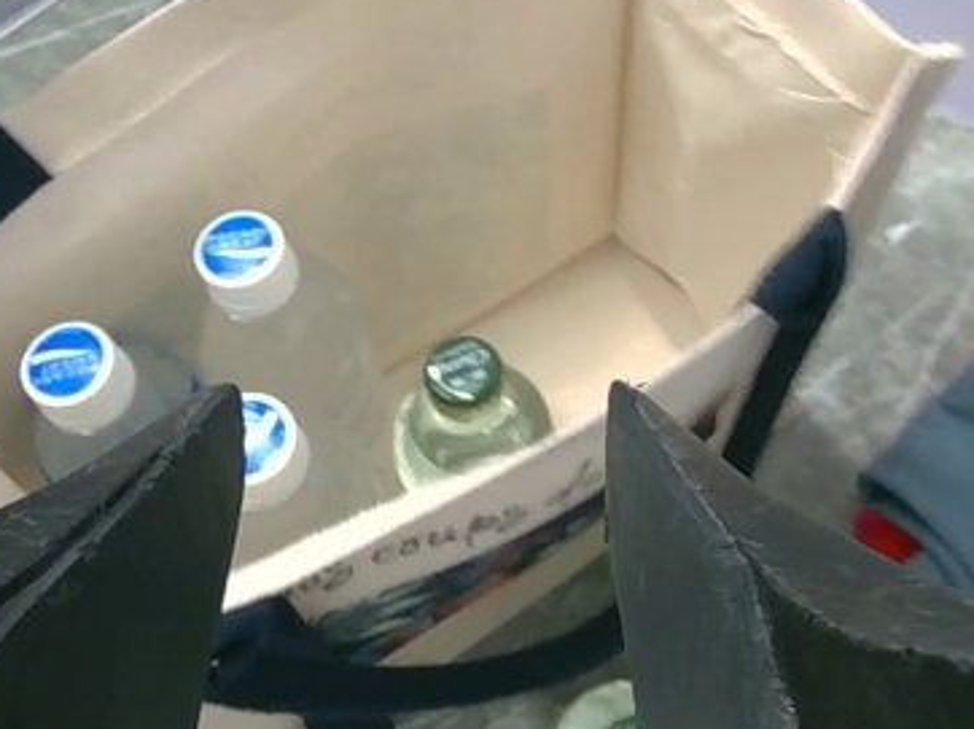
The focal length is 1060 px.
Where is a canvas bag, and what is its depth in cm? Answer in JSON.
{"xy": [552, 98], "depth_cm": 44.6}
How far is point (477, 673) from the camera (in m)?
0.344
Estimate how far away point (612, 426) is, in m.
0.137
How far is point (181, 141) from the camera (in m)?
0.358
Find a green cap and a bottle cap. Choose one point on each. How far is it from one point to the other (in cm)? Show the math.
Green cap: at (464, 367), depth ≈ 36.2 cm
Bottle cap: at (248, 264), depth ≈ 34.3 cm
Offset across the image ≈ 7.8 cm
Depth offset = 36.2 - 34.3 = 1.9 cm
Total distance = √(offset across the image² + depth offset²) = √(7.8² + 1.9²) = 8.0 cm
